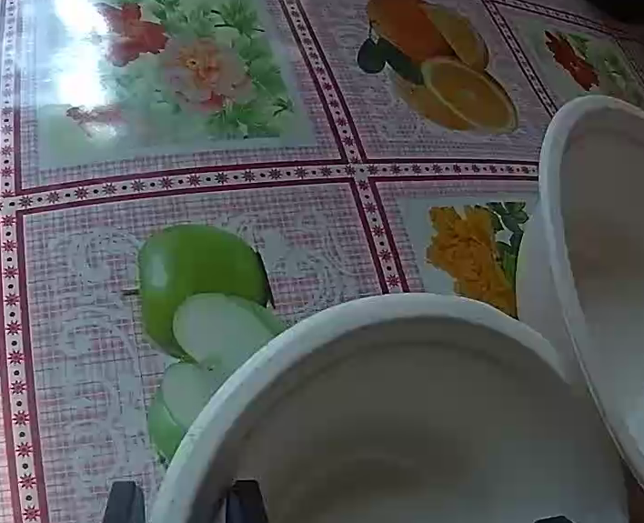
Prompt: Is the spot at pixel (574, 55) nearer the camera than the spot at pixel (495, 261), or is it the reverse?
Options: the spot at pixel (495, 261) | the spot at pixel (574, 55)
Response: the spot at pixel (495, 261)

Prompt: Where along the depth axis is the spot at pixel (141, 260), counting from the camera?
Options: 17.0 centimetres | 5.4 centimetres | 9.6 centimetres
Response: 17.0 centimetres

Prompt: How far into the scene is the spot at pixel (354, 367), counting from the camera?
Options: 20.3 centimetres | 13.2 centimetres
Response: 13.2 centimetres

Prompt: Is the spot at pixel (192, 185) nearer the camera than the spot at pixel (56, 435) is?
Options: No | Yes
Response: No

Prompt: From where this photo was taken, how far away is the spot at pixel (205, 303)?
Options: 32.4 centimetres | 17.0 centimetres | 61.7 centimetres | 117.6 centimetres
Response: 17.0 centimetres

Prompt: I'm wondering how far the spot at pixel (495, 261) is from the spot at pixel (205, 303).
Options: 5.3 centimetres | 11.2 centimetres | 2.5 centimetres
Response: 11.2 centimetres

Prompt: From the spot at pixel (56, 435), how far is the spot at pixel (141, 260)?
Options: 12.7 centimetres | 2.9 centimetres | 6.0 centimetres | 26.7 centimetres
Response: 6.0 centimetres

Prompt: Any idea how far the spot at pixel (574, 55) is from the spot at pixel (354, 367)?
Options: 46.0 centimetres | 27.2 centimetres | 16.1 centimetres
Response: 27.2 centimetres

